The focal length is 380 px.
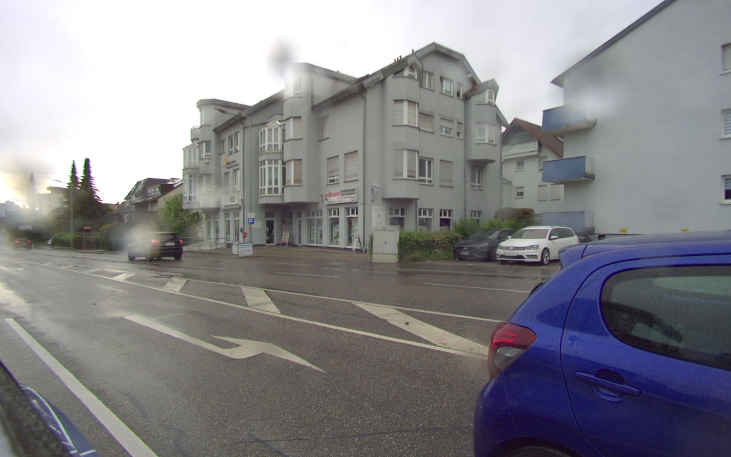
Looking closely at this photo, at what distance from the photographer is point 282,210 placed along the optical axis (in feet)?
98.8

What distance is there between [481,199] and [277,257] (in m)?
15.7

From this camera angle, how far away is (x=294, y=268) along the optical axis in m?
16.1

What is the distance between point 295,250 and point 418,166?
9.82 metres

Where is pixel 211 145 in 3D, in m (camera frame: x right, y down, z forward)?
(-13.03, -6.83, 32.46)

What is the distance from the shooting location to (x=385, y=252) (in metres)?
16.4

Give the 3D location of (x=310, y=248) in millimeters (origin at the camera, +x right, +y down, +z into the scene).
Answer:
(-3872, 1371, 27023)

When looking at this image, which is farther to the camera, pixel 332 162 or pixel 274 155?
pixel 274 155

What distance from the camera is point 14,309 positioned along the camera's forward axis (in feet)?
25.3

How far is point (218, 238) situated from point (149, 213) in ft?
91.1

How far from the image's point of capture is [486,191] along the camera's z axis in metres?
29.0

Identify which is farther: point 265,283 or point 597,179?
point 597,179

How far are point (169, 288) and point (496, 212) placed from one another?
72.5 feet

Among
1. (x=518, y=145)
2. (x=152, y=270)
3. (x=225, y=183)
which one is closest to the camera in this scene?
(x=152, y=270)

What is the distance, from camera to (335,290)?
376 inches

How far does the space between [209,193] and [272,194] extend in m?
8.65

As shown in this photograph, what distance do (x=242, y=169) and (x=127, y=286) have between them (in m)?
18.8

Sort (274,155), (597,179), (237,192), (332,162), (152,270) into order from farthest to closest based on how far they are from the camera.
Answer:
(237,192)
(274,155)
(332,162)
(597,179)
(152,270)

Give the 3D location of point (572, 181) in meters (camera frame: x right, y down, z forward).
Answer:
(10.91, -2.43, 20.38)

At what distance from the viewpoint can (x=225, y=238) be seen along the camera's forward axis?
32.2 metres

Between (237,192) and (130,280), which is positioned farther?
(237,192)

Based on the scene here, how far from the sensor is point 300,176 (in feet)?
84.2

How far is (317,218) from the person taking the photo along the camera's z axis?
26.6 meters
